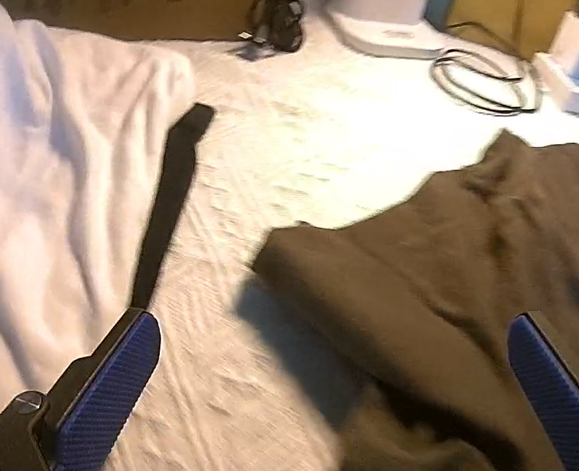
Input: How far does pixel (520, 176) lie from the point of view of this shot?
Options: 8 centimetres | 13 centimetres | 21 centimetres
Output: 21 centimetres
Input: Find the distance between pixel (384, 387) and pixel (564, 409).
Options: 3 centimetres | 8 centimetres | 5 centimetres | 14 centimetres
Output: 8 centimetres
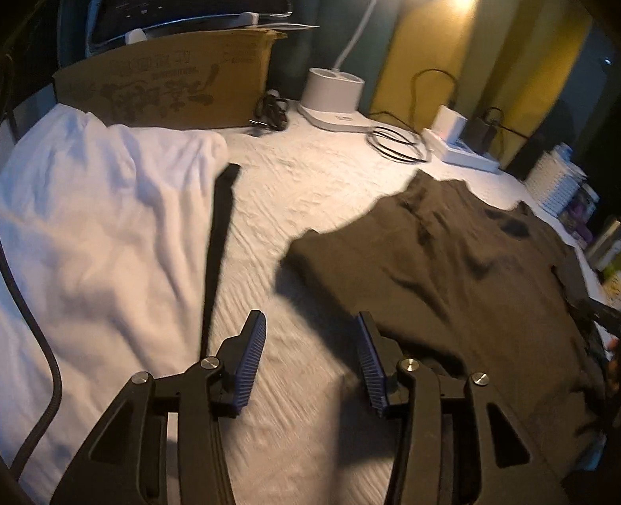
Input: How far does pixel (475, 314) lie from the point of view of this shot?
Options: 9 centimetres | 16 centimetres
Output: 16 centimetres
Input: Find the distance between pixel (251, 66) and pixel (284, 314).
Options: 14 centimetres | 89 centimetres | 48 centimetres | 26 centimetres
Output: 26 centimetres
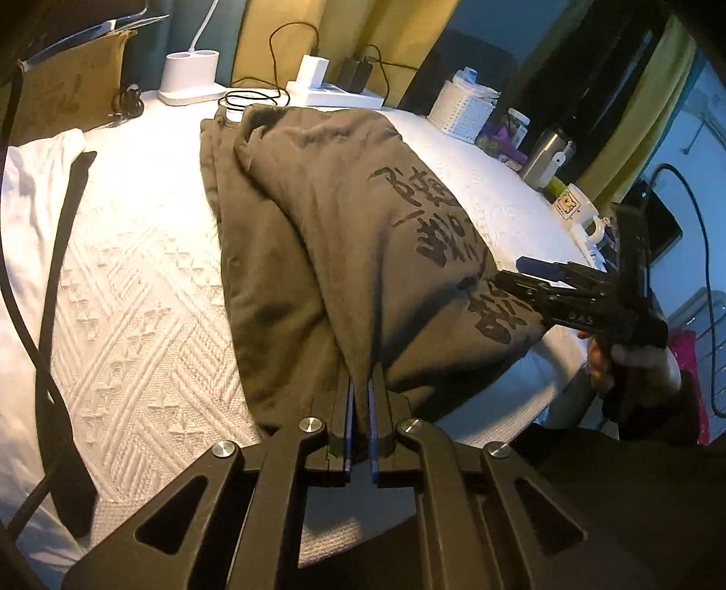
Input: How far does pixel (381, 505) lie from the point of view of this shot?
Options: 6 centimetres | 11 centimetres
Output: 11 centimetres
Input: Find the distance between pixel (492, 209) and pixel (381, 505).
Options: 38 centimetres | 20 centimetres
Output: 38 centimetres
